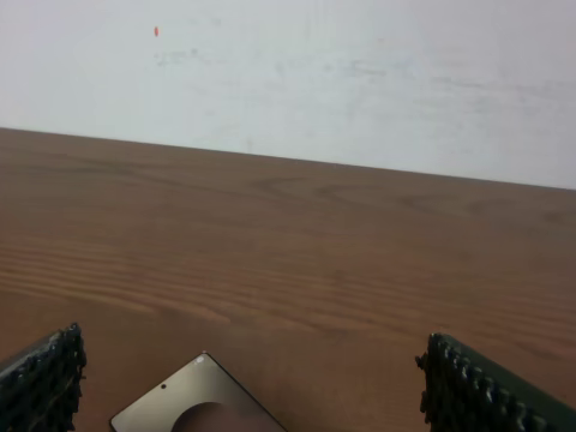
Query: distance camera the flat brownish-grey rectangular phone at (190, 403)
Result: 24.2 cm
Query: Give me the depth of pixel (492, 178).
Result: 64.1 cm
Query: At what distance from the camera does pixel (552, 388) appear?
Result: 30.5 cm
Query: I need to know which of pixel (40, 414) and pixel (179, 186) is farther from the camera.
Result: Pixel (179, 186)
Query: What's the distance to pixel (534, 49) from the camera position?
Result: 54.3 cm
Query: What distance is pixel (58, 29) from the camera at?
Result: 52.0 cm
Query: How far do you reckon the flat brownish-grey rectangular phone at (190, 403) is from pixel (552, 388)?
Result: 26.9 cm
